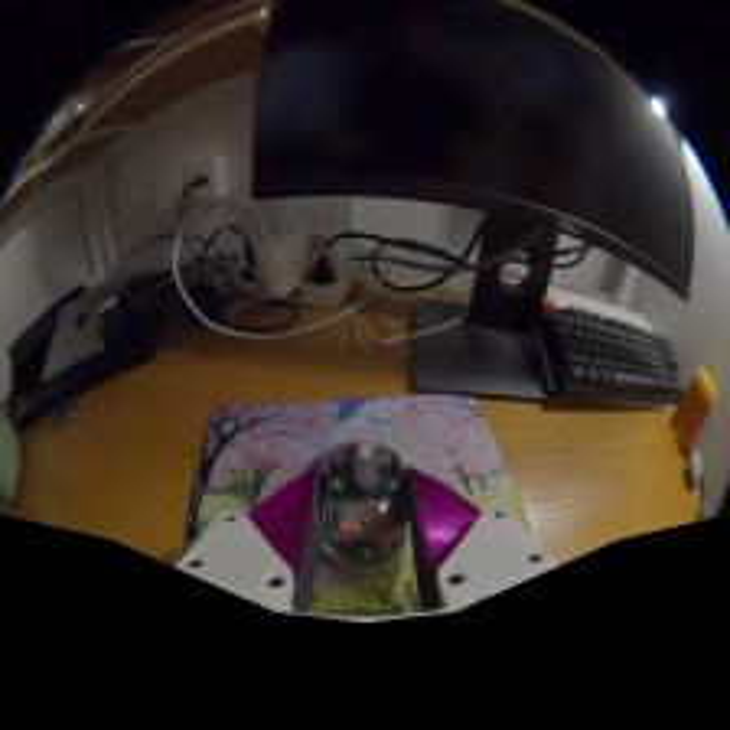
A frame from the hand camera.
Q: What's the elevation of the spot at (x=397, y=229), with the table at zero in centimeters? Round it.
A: about 10cm
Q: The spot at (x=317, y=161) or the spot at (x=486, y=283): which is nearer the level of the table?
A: the spot at (x=486, y=283)
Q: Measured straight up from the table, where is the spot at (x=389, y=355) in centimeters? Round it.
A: about 0cm
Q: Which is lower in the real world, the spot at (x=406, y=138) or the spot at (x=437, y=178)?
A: the spot at (x=437, y=178)
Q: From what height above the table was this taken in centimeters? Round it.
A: about 21cm
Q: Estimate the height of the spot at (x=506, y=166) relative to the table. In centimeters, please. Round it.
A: about 22cm
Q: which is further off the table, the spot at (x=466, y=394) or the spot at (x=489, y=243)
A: the spot at (x=489, y=243)
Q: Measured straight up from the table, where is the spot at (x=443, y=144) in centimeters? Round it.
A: about 23cm
